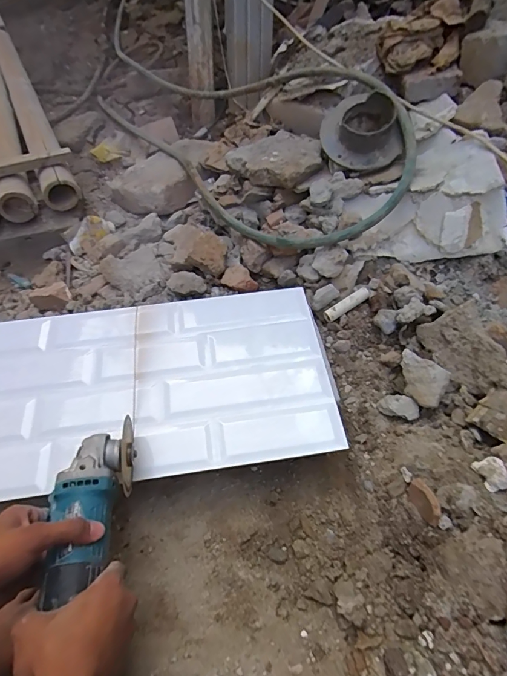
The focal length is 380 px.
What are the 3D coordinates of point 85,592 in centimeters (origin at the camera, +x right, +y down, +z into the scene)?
(-15.7, 23.8, 35.8)

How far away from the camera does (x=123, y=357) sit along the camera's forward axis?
2.009 feet

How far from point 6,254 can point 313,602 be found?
0.914 meters

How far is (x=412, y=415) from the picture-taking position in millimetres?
608

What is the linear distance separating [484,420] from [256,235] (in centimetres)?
48.5

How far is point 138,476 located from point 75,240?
586mm

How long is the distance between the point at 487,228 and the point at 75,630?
782 millimetres

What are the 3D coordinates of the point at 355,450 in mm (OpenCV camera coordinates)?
(162, 179, 608)

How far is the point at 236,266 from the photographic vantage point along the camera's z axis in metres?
0.747

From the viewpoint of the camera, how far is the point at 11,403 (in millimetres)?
569

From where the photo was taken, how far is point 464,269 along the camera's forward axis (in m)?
0.697

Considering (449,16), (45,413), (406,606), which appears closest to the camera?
(406,606)

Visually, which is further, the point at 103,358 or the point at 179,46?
the point at 179,46

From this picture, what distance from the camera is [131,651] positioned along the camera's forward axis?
473mm

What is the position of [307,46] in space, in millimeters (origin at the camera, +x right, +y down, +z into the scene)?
(140, -752, 987)

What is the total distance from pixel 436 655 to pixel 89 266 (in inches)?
34.68

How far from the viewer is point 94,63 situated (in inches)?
59.23

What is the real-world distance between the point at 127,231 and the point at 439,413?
0.752m

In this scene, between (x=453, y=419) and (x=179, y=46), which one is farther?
(x=179, y=46)

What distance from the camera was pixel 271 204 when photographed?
2.567 ft

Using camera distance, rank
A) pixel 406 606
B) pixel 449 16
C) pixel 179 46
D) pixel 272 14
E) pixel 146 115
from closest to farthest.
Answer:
pixel 406 606
pixel 449 16
pixel 272 14
pixel 146 115
pixel 179 46

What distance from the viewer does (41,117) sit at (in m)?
1.113

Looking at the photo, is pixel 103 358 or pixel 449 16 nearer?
pixel 103 358
